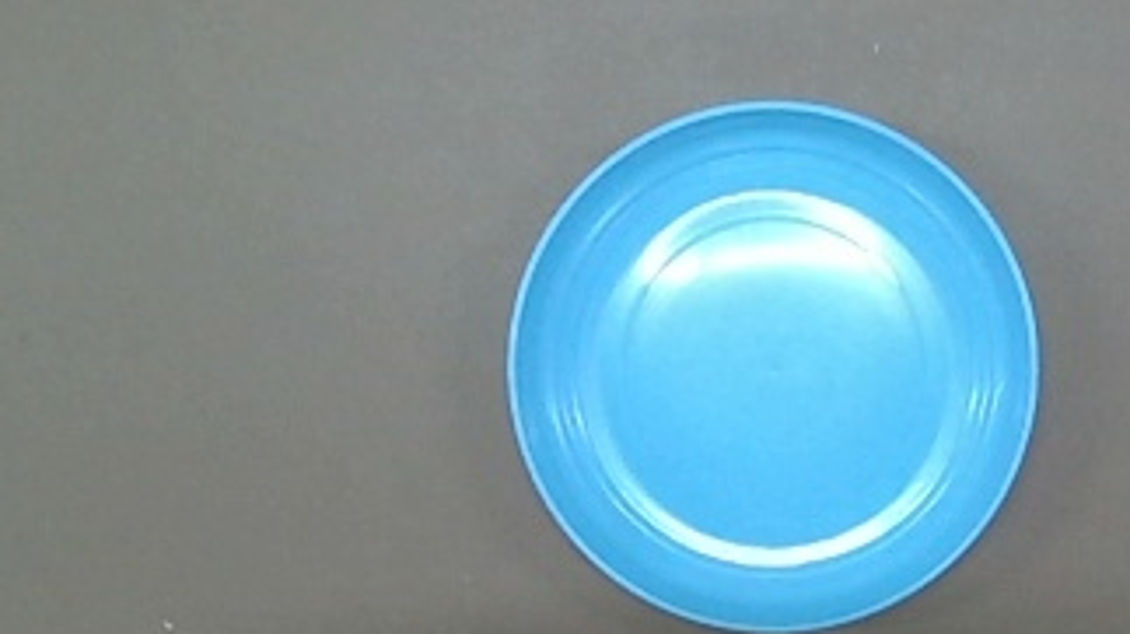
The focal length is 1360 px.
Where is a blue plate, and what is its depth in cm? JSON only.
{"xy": [774, 324], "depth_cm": 52.0}
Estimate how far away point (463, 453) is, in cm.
53.3
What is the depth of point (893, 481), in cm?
52.7
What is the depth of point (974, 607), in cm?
54.3
